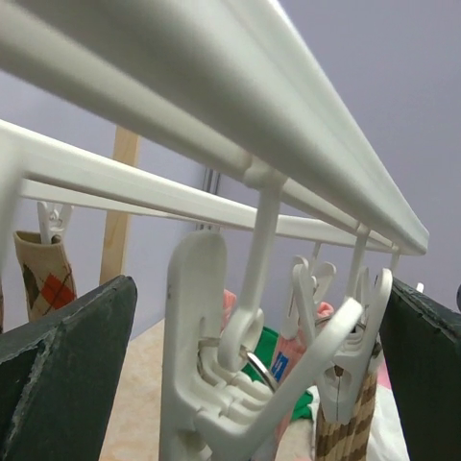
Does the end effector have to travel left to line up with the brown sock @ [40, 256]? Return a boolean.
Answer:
true
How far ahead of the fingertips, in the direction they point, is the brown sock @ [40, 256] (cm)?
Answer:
around 13.9 cm
